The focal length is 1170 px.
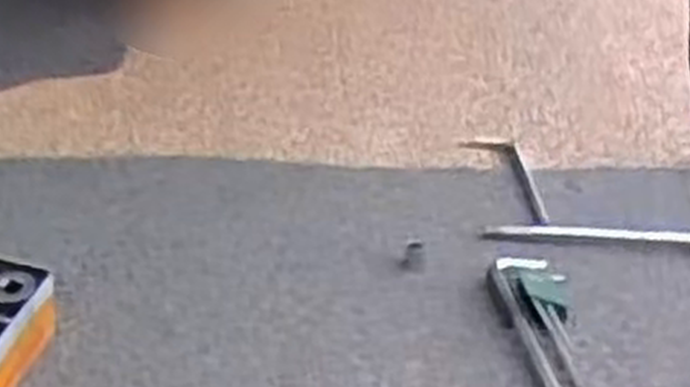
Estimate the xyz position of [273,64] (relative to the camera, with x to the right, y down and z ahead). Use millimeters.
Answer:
(-75, -134, 1221)

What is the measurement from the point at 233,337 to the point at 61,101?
1.242 feet

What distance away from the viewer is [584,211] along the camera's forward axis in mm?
1036

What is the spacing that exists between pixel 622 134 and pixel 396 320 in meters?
0.424

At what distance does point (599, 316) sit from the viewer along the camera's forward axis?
0.900m

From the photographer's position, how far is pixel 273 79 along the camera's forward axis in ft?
3.931

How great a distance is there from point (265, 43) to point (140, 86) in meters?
0.160

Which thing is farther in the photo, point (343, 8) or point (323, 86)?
point (343, 8)

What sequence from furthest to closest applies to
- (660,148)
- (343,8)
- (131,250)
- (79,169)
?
(343,8) > (660,148) > (79,169) > (131,250)

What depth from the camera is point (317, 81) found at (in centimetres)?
120.4

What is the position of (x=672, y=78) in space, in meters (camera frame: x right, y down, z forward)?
(0.360, -0.126, 1.310)

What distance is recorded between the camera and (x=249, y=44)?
4.075 ft

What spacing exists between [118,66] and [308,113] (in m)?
0.205

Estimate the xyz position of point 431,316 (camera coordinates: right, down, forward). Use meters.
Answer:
(0.066, 0.093, 0.884)

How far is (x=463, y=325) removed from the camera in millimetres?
881

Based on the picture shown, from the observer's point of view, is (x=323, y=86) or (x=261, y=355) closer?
(x=261, y=355)

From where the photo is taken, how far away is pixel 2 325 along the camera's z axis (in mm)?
772

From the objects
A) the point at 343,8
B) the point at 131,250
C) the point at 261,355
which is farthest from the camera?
the point at 343,8

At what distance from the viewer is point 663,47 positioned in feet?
4.566

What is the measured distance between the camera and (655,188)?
109.2 cm

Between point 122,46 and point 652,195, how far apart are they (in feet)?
1.757

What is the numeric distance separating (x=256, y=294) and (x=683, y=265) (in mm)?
361

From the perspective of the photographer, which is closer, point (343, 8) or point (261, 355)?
point (261, 355)
